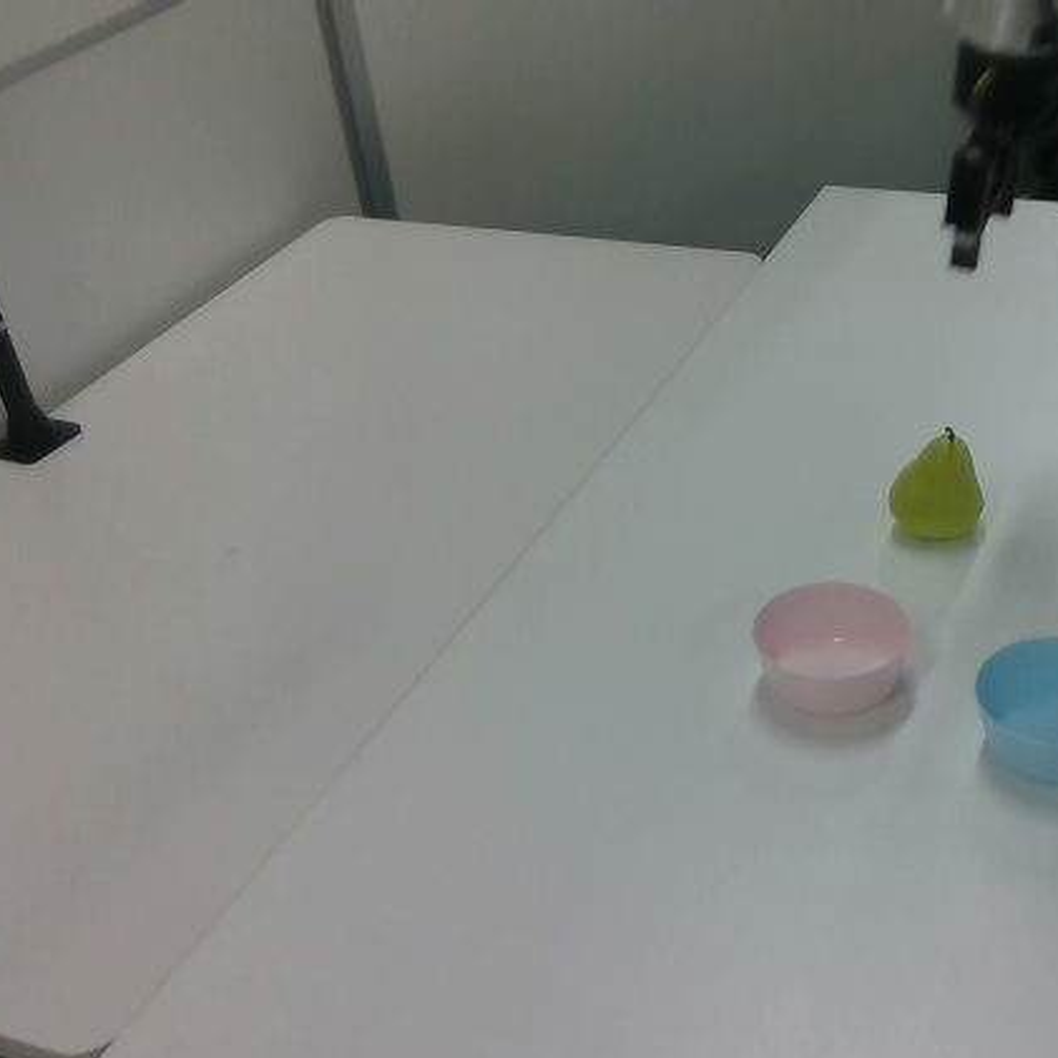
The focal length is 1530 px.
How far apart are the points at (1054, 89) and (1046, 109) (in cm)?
1.5
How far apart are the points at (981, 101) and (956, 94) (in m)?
0.028
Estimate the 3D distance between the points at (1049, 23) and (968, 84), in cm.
7.3
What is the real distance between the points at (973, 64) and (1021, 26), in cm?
4.9
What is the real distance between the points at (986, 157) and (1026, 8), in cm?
10.2
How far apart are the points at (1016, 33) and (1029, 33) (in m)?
0.009
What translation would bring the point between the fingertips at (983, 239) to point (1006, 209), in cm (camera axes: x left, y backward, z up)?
-2.2, -2.4, 3.0
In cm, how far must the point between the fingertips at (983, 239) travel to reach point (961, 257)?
5.5
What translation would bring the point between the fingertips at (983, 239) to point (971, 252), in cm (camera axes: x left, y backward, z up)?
1.8, 5.2, -2.2
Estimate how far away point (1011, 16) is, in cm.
104.4
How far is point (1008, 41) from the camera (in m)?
1.056
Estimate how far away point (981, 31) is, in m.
1.061
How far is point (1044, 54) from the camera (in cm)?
108.6
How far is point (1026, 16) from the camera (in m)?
1.043
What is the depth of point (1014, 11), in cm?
104.2
